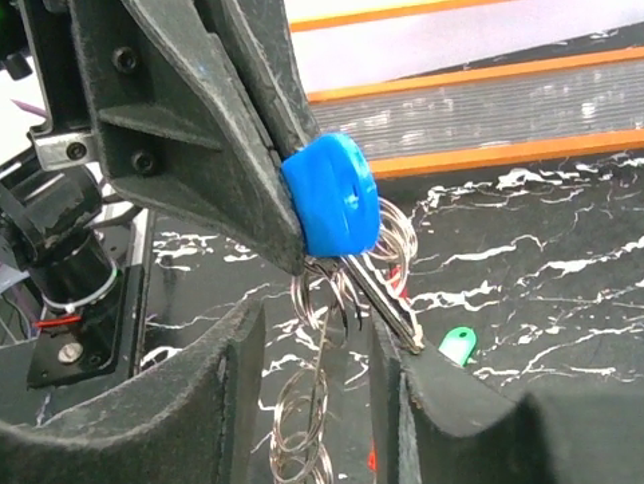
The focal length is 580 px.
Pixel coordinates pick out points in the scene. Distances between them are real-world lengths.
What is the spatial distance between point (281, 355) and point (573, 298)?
22.1 cm

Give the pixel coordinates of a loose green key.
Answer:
(457, 345)

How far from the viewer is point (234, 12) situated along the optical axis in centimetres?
14.3

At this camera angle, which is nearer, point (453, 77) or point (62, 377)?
point (62, 377)

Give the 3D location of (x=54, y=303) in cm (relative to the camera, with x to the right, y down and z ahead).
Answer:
(-22.4, 5.2, 49.4)

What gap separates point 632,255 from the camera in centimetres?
44.3

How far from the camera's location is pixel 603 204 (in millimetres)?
493

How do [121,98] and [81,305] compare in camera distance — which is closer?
[121,98]

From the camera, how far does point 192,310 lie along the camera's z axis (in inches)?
19.29

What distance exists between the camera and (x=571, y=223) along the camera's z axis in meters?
0.48

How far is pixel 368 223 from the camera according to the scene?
0.10 m

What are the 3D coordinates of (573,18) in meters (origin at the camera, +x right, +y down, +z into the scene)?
(0.330, -0.293, 0.744)

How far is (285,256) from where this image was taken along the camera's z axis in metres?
0.13

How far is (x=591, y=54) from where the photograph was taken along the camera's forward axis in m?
0.66

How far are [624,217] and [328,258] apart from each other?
1.405 feet

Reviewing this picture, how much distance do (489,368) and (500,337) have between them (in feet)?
0.09

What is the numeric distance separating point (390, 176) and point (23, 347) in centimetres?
36.1

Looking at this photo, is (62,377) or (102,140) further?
(62,377)
